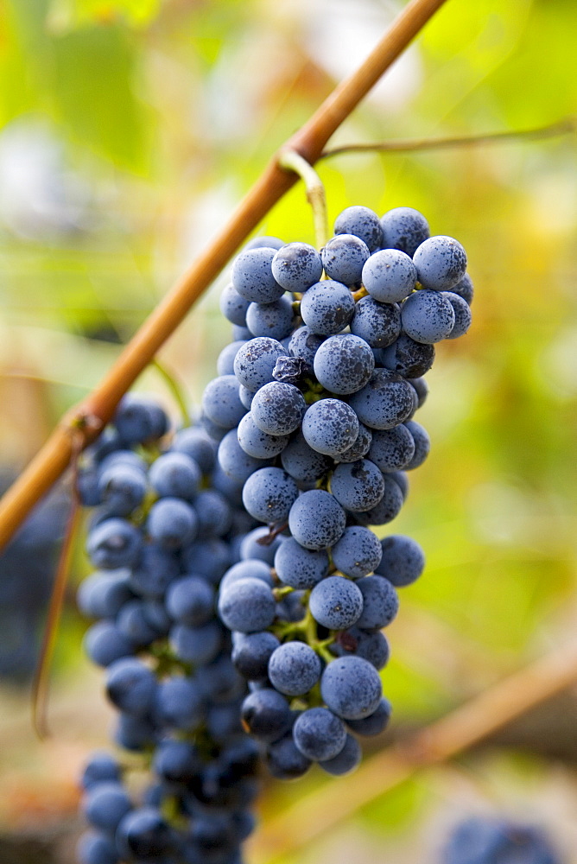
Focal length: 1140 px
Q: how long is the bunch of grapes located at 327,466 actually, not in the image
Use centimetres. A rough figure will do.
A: 14
